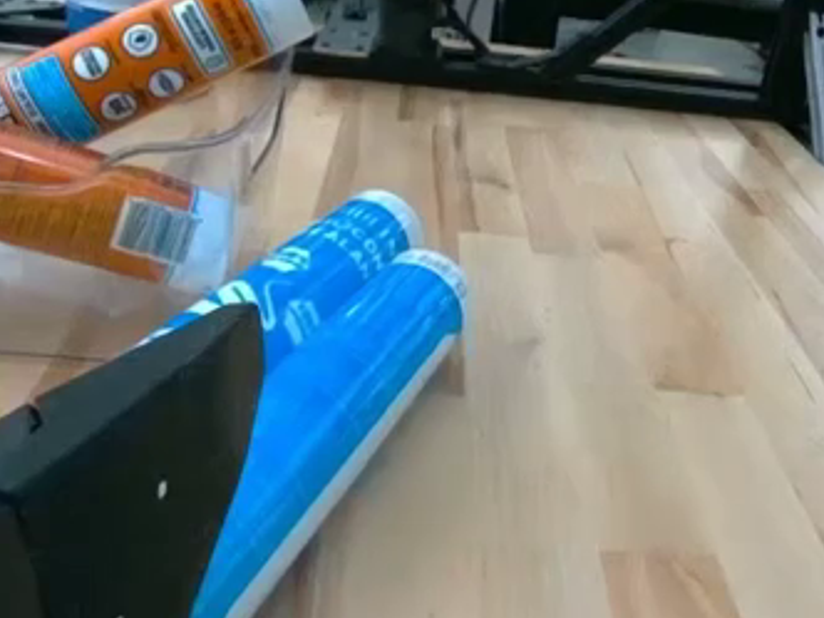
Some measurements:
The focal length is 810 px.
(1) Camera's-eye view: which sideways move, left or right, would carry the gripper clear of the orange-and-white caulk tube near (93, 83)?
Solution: Right.
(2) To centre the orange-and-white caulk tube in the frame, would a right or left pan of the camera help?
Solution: Left.
